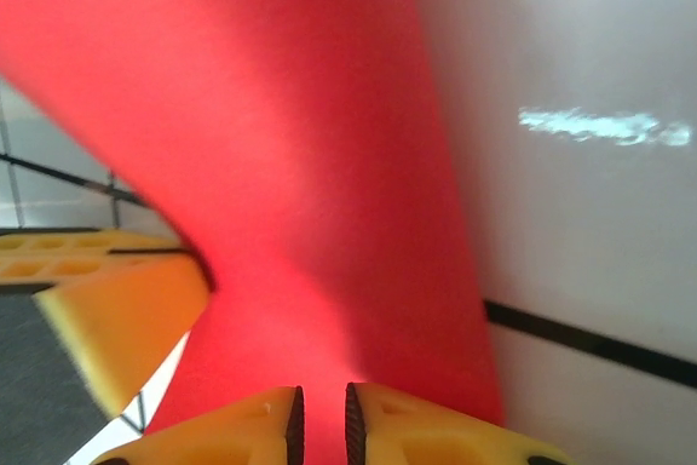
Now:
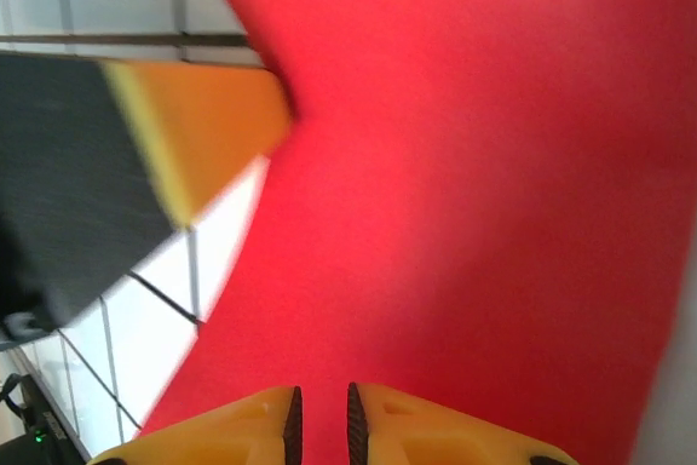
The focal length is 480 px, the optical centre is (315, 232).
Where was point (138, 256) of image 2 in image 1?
[78, 445]
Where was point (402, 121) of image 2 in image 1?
[301, 316]
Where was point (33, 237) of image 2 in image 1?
out of view
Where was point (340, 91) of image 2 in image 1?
[250, 278]
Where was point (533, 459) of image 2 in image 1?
on the gripper
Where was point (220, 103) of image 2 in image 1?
[143, 300]
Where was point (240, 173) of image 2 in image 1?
[166, 355]
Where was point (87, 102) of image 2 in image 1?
[19, 328]
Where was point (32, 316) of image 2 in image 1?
out of view
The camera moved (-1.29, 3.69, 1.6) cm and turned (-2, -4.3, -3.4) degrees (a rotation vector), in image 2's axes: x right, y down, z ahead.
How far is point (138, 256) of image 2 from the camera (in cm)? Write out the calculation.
Match in image 1: (78, 445)
Lens distortion: small
With the camera's turn undone = (78, 445) rotated by (2, 4.3, 3.4) degrees = (113, 406)
Shift in y = 406 - 256 = 150 px
Pixels from centre = 406 - 232 = 174 px
Depth = (focal length × move down - pixels from centre × move ahead) / shift = (480 × 3.69 - 174 × 1.6) / 150 = (1771.2 - 278.4) / 150 = 1492.8 / 150 = 10.0 cm
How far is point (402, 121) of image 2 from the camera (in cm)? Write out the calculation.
Match in image 1: (301, 316)
Lens distortion: small
With the camera's turn undone = (301, 316) rotated by (2, 4.3, 3.4) degrees = (333, 299)
Shift in y = 299 - 121 = 178 px
Pixels from centre = 299 - 232 = 67 px
Depth = (focal length × move down - pixels from centre × move ahead) / shift = (480 × 3.69 - 67 × 1.6) / 178 = (1771.2 - 107.2) / 178 = 1664 / 178 = 9.3 cm
